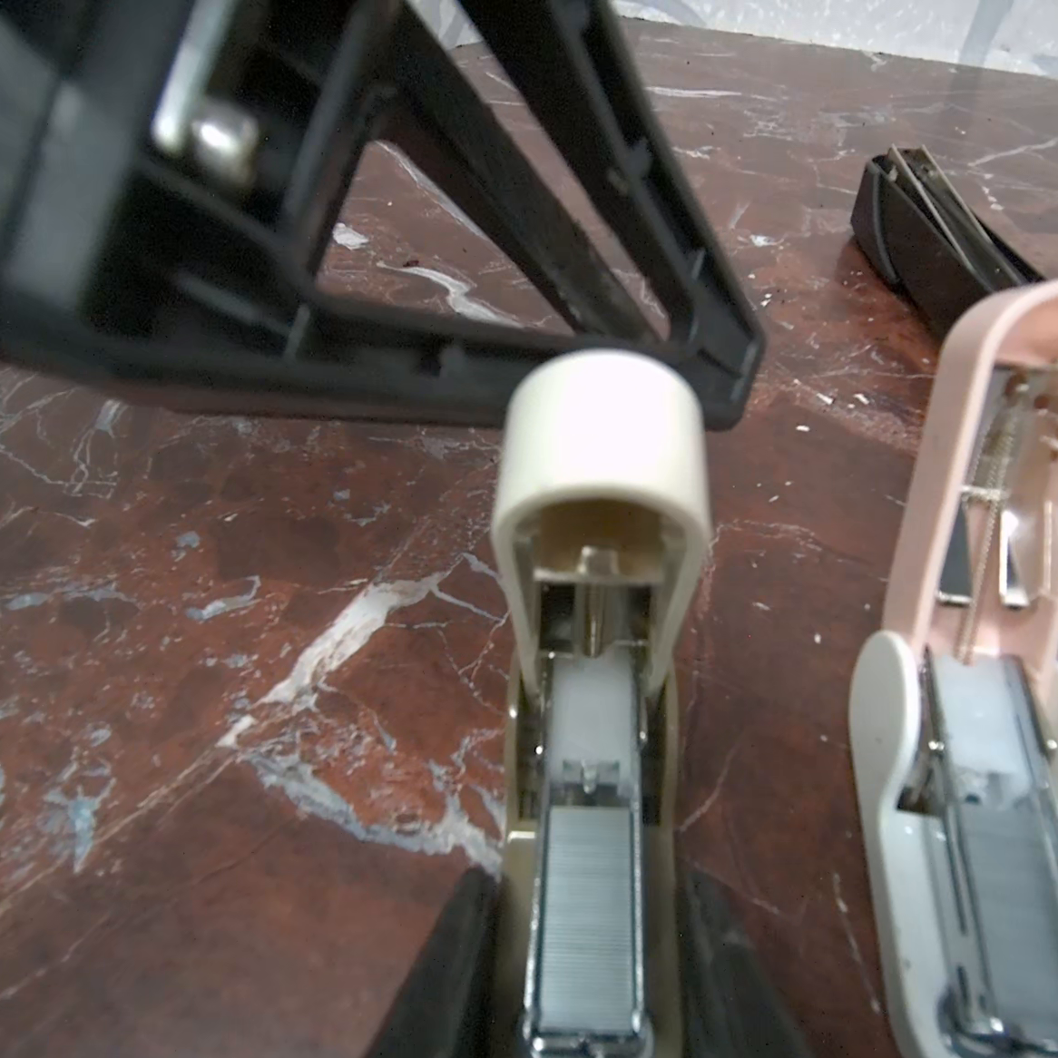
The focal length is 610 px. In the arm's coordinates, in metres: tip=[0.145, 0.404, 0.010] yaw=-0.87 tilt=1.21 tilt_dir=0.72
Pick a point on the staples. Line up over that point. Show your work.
Staples: at (590, 904)
Going straight down, the gripper lands at: (571, 914)
Offset right in the image ≈ 0.003 m
Offset up in the image ≈ -0.007 m
Image right, in the arm's axes = (cos(yaw), sin(yaw)) = (cos(-0.87), sin(-0.87)) = (0.645, -0.764)
Image up, in the arm's axes = (-sin(yaw), cos(yaw)) = (0.764, 0.645)
Move = offset right × image right + offset up × image up = 0.003 × (0.645, -0.764) + (-0.007) × (0.764, 0.645) = (-0.003, -0.007) m
Target = tip + move = (0.145, 0.404) + (-0.003, -0.007) = (0.142, 0.397) m
Length of the move = √((-0.003)² + (-0.007)²) = 0.008 m
Lined up already (within 0.02 m)? 0.008 < 0.02, so yes
